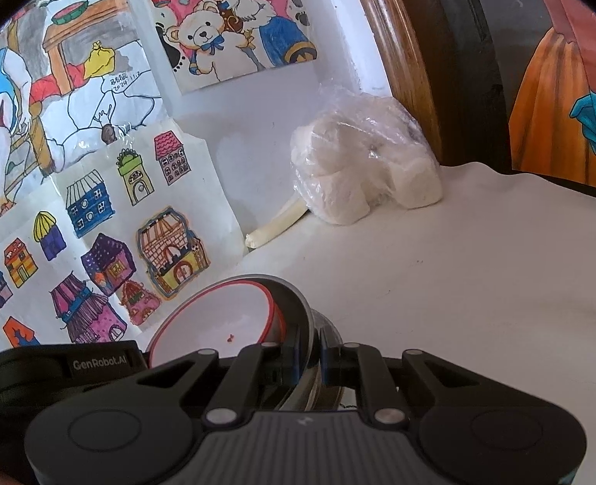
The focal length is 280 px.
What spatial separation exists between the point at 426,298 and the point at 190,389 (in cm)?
21.9

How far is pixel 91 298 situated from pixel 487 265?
43.6 cm

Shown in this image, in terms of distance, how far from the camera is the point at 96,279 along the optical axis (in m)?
0.28

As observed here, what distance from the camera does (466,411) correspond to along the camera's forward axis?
0.157 feet

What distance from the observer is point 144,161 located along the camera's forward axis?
0.970 feet

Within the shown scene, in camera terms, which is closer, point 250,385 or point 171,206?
point 250,385

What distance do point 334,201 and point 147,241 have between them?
0.24 m

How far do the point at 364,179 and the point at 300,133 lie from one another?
0.10 metres

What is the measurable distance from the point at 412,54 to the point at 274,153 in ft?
0.97

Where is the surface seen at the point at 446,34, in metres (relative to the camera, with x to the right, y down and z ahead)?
(0.319, -0.468, 0.444)

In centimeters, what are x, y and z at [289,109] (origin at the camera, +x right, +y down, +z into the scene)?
(-1.3, -20.5, 40.9)

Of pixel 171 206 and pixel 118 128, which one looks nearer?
pixel 118 128

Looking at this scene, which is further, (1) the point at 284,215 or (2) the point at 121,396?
(1) the point at 284,215

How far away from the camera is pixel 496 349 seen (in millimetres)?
160

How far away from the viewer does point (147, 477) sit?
0.03m

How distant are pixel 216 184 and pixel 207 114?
3.77 inches

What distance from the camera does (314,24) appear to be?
399 millimetres

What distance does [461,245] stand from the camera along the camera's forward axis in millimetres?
268

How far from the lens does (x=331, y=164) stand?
0.35 metres

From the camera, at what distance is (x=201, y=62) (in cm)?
30.7

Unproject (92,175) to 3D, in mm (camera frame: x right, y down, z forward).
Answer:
(-233, -80, 257)

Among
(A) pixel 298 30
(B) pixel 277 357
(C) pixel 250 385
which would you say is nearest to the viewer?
(C) pixel 250 385

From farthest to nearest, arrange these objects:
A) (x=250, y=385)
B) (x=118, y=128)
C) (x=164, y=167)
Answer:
1. (x=164, y=167)
2. (x=118, y=128)
3. (x=250, y=385)
